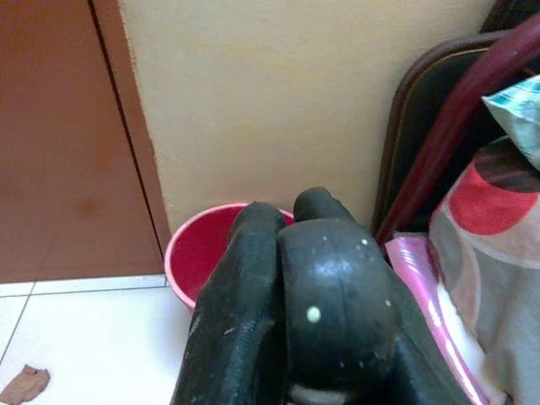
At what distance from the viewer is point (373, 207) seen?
771mm

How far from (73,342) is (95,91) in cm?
58.1

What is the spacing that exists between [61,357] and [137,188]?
42.9 cm

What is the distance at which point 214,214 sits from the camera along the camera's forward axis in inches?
28.12

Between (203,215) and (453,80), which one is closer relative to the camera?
(453,80)

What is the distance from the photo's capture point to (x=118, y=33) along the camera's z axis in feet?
1.56

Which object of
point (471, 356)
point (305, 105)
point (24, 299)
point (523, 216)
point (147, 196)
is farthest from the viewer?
point (24, 299)

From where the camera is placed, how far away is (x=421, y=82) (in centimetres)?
51.1

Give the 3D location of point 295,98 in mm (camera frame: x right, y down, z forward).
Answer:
(41, -164, 563)

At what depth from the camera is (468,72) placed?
1.473 ft

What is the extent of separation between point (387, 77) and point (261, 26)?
21.6cm

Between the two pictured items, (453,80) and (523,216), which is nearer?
(523,216)

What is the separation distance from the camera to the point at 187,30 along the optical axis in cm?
48.0

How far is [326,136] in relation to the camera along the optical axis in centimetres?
62.1

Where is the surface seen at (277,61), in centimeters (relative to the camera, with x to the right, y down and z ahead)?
(1.0, -20.7, 51.8)

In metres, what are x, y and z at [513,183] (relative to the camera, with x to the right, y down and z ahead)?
(0.296, -0.019, 0.420)

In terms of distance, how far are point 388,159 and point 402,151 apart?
0.117 feet

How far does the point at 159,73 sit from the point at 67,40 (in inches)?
5.03

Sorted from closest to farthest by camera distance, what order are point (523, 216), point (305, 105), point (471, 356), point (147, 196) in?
point (523, 216) → point (471, 356) → point (305, 105) → point (147, 196)

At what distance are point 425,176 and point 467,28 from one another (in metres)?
0.22

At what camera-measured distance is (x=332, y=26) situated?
489 mm

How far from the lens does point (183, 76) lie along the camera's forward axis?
1.724 ft

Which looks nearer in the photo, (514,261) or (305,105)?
(514,261)
